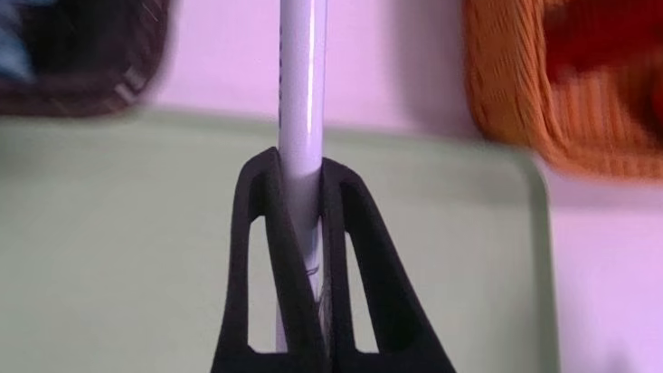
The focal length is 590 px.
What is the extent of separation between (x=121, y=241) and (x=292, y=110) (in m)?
0.231

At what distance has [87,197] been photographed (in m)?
0.307

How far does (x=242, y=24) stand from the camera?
37.7 centimetres

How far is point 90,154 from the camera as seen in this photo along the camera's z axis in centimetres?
31.2

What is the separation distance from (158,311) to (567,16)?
35.4 cm

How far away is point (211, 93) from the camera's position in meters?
0.357

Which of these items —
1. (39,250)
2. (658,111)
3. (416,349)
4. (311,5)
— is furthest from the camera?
(658,111)

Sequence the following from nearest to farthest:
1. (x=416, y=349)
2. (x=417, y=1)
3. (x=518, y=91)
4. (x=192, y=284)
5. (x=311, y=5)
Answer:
1. (x=416, y=349)
2. (x=311, y=5)
3. (x=192, y=284)
4. (x=518, y=91)
5. (x=417, y=1)

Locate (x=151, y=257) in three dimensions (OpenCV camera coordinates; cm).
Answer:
(-10.2, 4.0, 31.9)

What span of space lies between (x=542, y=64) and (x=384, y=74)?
0.100 meters

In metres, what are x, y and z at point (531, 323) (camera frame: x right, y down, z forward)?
(0.141, 0.098, 0.437)

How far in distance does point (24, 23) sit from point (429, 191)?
0.909 feet

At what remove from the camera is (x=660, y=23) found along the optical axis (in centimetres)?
40.1

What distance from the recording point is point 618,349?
47.4cm

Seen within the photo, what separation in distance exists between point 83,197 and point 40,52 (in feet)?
0.275

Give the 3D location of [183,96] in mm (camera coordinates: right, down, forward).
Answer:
(-91, -55, 347)

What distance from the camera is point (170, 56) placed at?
1.143 ft

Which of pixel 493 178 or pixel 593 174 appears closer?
pixel 593 174

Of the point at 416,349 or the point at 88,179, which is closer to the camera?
the point at 416,349

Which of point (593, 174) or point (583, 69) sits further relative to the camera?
point (583, 69)

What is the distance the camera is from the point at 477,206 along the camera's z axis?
43.3 cm

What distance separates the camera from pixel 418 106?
1.405 feet

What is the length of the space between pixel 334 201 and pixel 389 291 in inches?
0.90
